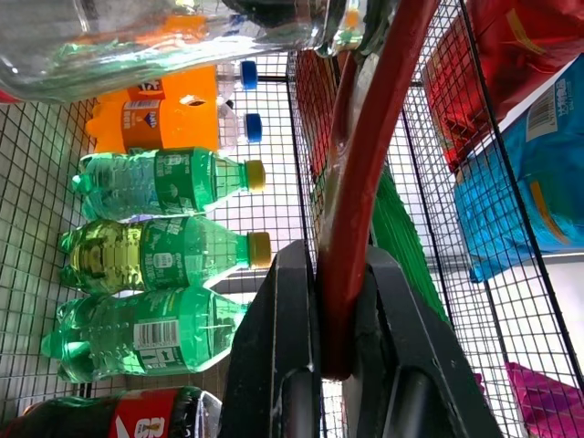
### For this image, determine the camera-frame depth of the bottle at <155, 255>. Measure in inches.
It's roughly 10.6 inches from the lens.

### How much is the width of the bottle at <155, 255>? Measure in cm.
About 5.4 centimeters.

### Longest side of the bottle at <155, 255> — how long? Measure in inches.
About 6.1 inches.

